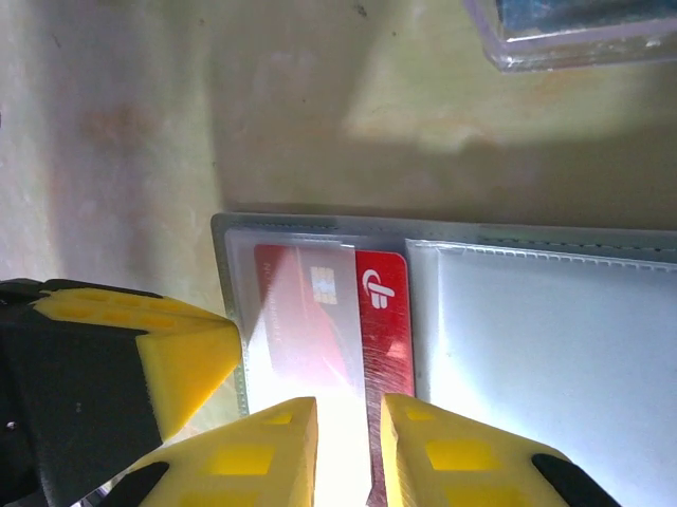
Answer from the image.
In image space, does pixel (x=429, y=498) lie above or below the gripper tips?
below
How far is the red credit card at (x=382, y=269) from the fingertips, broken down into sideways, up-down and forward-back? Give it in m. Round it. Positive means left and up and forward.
(-0.01, +0.02, +0.03)
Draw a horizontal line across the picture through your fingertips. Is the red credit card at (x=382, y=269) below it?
no
